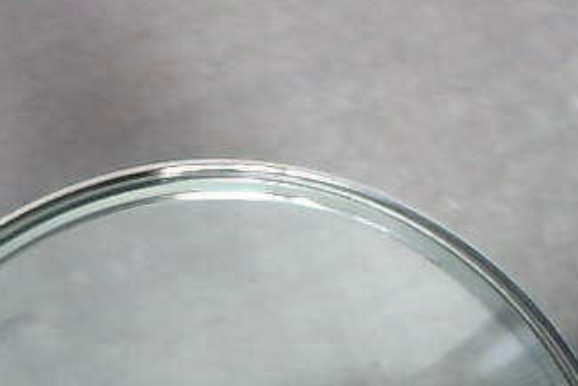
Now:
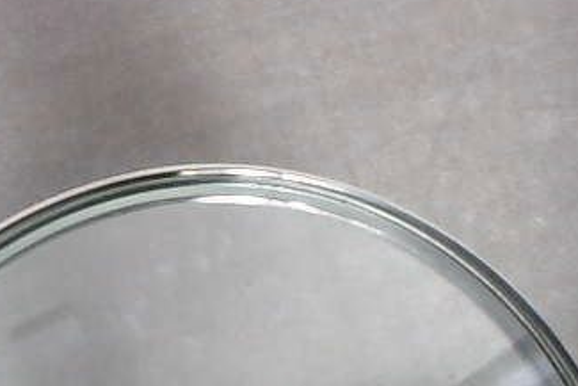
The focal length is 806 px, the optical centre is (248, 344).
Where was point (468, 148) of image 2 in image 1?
[377, 137]
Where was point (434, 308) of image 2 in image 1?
[351, 300]
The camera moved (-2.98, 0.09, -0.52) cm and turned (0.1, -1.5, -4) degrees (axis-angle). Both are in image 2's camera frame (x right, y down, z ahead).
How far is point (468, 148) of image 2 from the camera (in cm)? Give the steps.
In image 1: (377, 137)
Lens distortion: small
Without the rotation = (377, 137) rotated by (-0.1, 1.5, 4) degrees = (413, 148)
Parallax in x = 413 - 468 = -55 px
Pixels from centre = 413 - 248 = 165 px
Depth = (focal length * move right - pixels from centre * move ahead) / parallax = (806 * (-2.98) - 165 * (-0.52)) / (-55) = (-2401.88 - (-85.8)) / (-55) = -2316.08 / (-55) = 42.1 cm
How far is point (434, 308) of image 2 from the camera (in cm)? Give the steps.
In image 1: (351, 300)
Lens distortion: small
Without the rotation = (351, 300) rotated by (-0.1, 1.5, 4) degrees = (375, 309)
Parallax in x = 375 - 434 = -59 px
Pixels from centre = 375 - 248 = 127 px
Depth = (focal length * move right - pixels from centre * move ahead) / parallax = (806 * (-2.98) - 127 * (-0.52)) / (-59) = (-2401.88 - (-66.04)) / (-59) = -2335.84 / (-59) = 39.6 cm
